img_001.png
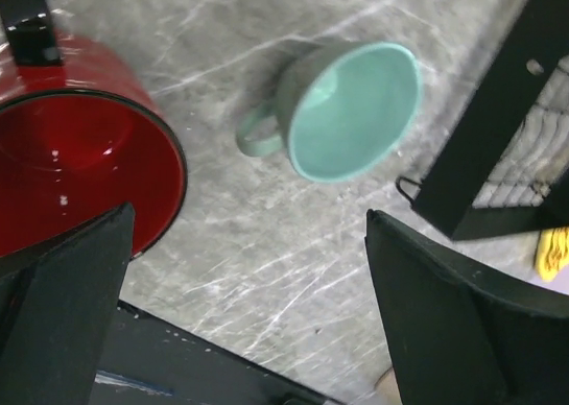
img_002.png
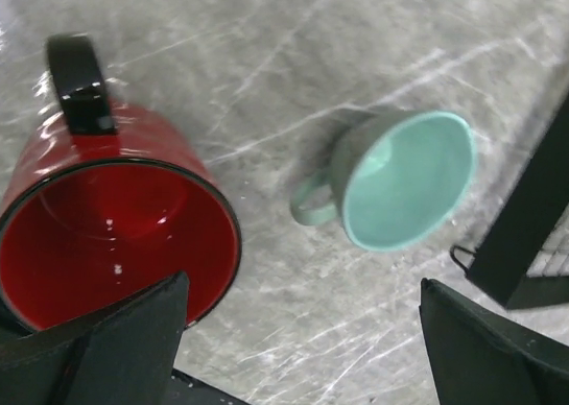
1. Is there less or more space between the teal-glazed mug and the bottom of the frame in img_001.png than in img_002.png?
More.
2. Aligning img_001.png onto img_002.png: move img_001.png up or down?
Down.
